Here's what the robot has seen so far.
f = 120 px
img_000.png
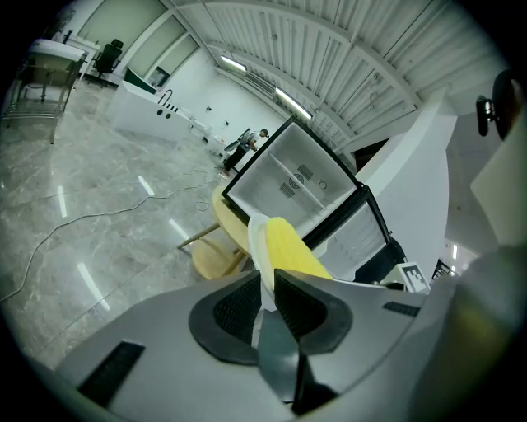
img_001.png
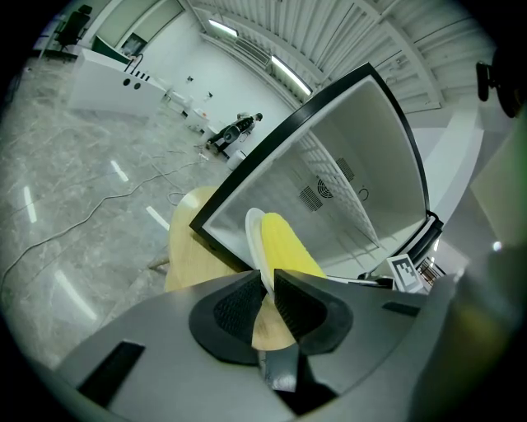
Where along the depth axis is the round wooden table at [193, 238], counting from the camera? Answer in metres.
0.24
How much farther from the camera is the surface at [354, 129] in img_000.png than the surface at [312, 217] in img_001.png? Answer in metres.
1.67
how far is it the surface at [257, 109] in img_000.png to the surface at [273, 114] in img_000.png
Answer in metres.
0.60
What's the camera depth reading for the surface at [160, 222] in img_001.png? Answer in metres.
0.84
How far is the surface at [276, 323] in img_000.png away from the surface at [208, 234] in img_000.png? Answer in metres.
1.04
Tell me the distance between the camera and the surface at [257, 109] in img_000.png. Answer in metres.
3.59
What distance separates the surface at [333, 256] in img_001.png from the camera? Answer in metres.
0.38
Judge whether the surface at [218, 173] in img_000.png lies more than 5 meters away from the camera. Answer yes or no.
no
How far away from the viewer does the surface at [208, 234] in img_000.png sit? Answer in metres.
1.26
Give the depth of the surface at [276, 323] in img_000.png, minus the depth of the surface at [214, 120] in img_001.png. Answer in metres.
-2.29
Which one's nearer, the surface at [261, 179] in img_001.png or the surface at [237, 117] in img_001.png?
surface at [261, 179] in img_001.png
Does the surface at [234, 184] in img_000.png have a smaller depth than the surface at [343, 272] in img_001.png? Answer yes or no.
no
